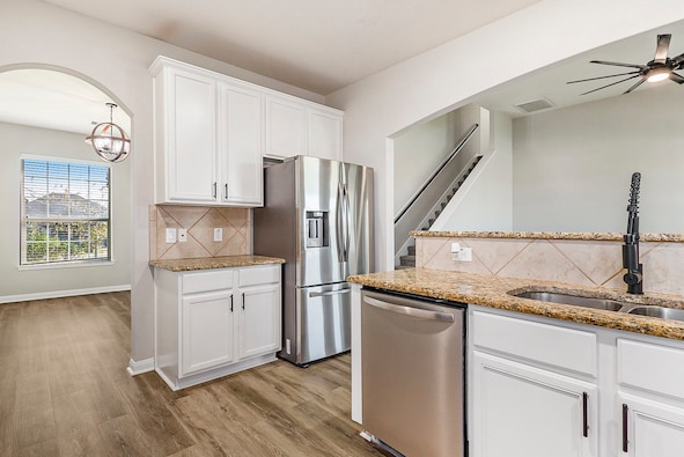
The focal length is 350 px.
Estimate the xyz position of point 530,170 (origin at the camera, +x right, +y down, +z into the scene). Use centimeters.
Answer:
(326, -100, 605)

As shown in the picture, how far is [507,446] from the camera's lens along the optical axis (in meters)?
1.43

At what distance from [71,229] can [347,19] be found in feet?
20.1

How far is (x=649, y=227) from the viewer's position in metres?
4.92

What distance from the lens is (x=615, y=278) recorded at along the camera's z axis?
1632mm

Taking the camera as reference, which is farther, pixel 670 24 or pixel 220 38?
pixel 220 38

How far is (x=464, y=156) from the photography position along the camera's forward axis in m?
6.55

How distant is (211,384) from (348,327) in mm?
1306

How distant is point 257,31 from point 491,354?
117 inches

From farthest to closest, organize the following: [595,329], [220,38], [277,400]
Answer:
1. [220,38]
2. [277,400]
3. [595,329]

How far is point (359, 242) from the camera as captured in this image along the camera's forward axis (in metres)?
3.54

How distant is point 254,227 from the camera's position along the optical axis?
12.0 feet

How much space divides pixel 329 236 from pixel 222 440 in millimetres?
1783

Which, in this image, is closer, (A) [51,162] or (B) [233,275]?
(B) [233,275]

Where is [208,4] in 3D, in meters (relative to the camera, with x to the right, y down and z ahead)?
(-0.98, -1.66, 2.56)

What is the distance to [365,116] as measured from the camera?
3906mm

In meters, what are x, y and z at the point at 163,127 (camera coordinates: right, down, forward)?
(-1.42, -0.81, 2.79)

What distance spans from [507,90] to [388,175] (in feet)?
7.95

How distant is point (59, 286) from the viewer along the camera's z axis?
597 centimetres

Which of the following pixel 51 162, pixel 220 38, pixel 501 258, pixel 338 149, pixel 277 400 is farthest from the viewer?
pixel 51 162

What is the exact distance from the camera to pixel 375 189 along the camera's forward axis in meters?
3.78

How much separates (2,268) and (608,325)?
297 inches

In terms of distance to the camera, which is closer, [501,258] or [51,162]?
[501,258]
